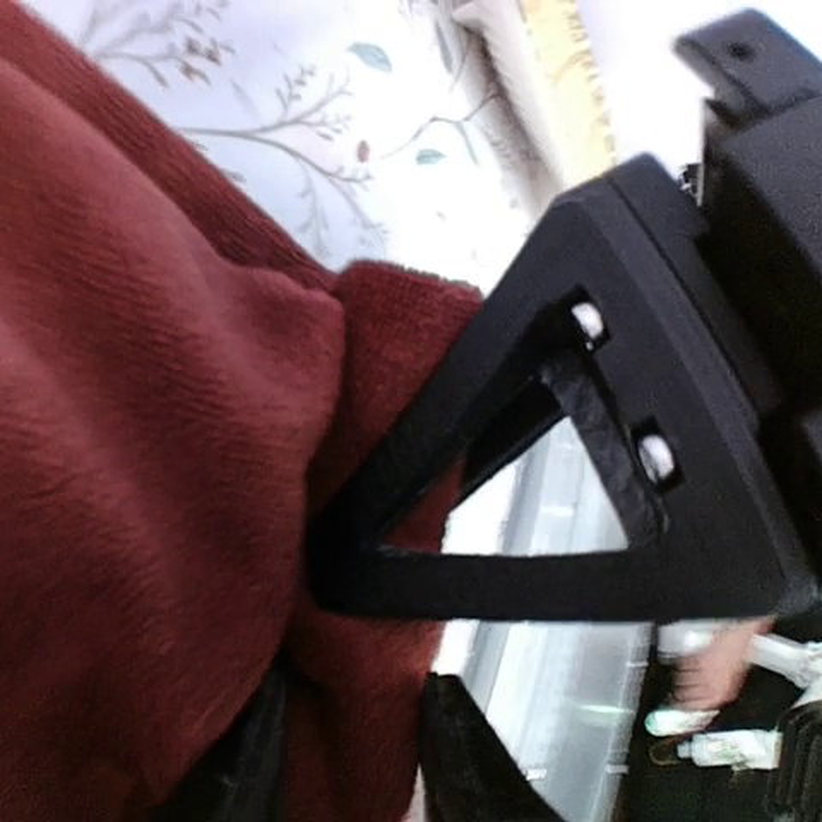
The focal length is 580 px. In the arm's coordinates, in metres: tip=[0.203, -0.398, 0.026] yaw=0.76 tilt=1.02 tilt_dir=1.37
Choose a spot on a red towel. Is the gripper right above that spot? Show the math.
Red towel: at (91, 389)
Where the gripper would land: (352, 698)
Offset right in the image ≈ -0.049 m
Offset up in the image ≈ 0.051 m
Image right, in the arm's axes = (cos(yaw), sin(yaw)) = (cos(0.76), sin(0.76)) = (0.725, 0.689)
Image up, in the arm's axes = (-sin(yaw), cos(yaw)) = (-0.689, 0.725)
Move = offset right × image right + offset up × image up = -0.049 × (0.725, 0.689) + 0.051 × (-0.689, 0.725) = (-0.071, 0.003) m
New position = tip + move = (0.203, -0.398) + (-0.071, 0.003) = (0.132, -0.395) m
Distance to move = √((-0.071)² + 0.003²) = 0.071 m
Lined up (within 0.02 m)? 0.071 ≥ 0.02, so no
